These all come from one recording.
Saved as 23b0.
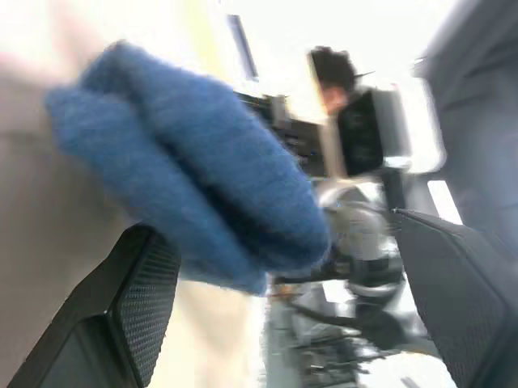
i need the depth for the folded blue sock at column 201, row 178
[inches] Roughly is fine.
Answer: 3 inches
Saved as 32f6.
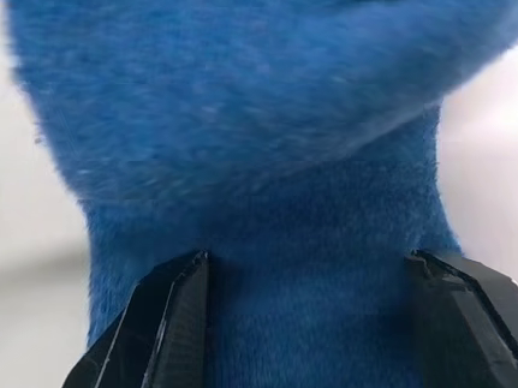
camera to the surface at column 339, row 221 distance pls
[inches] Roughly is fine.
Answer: 4 inches
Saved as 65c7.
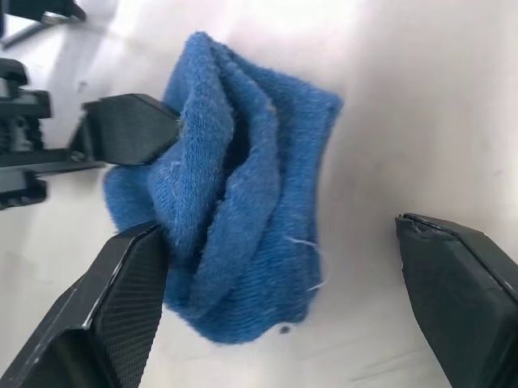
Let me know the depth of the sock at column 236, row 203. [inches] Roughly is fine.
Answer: 3 inches
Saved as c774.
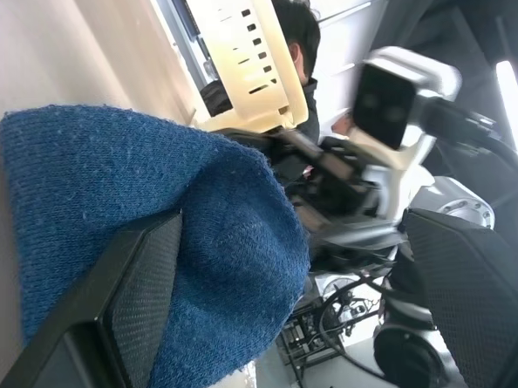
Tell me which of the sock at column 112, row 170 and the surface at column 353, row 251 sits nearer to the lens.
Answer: The sock at column 112, row 170
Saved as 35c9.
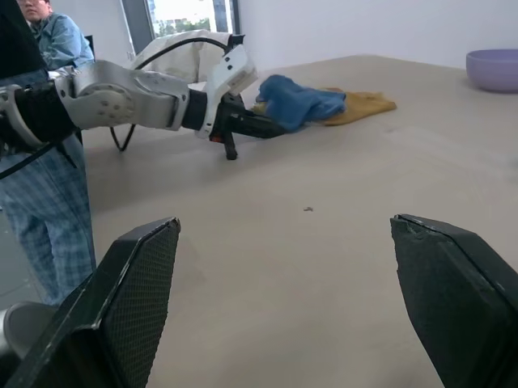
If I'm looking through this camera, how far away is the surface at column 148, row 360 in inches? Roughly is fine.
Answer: 3 inches
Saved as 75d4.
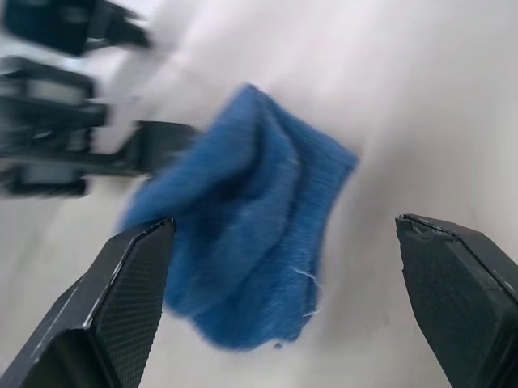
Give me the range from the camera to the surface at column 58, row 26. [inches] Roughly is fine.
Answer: 7 inches
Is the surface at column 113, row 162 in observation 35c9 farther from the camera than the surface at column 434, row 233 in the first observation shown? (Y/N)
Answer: Y
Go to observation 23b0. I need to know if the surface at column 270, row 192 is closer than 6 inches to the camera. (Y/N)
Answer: Y
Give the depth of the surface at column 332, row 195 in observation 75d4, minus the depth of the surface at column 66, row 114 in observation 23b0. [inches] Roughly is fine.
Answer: 2 inches
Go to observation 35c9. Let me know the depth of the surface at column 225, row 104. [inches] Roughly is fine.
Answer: 15 inches
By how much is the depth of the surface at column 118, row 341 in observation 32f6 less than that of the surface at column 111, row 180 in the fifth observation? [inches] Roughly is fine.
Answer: 12 inches
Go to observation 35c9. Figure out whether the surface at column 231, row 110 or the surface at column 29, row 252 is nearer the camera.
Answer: The surface at column 231, row 110
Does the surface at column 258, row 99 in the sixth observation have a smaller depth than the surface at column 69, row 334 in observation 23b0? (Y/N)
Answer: N
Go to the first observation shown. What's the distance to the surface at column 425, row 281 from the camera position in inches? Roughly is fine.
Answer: 3 inches
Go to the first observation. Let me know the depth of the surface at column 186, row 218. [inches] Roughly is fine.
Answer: 3 inches
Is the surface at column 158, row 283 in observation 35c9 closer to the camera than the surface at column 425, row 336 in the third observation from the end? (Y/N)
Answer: Y
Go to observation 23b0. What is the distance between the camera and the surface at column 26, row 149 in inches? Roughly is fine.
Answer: 3 inches
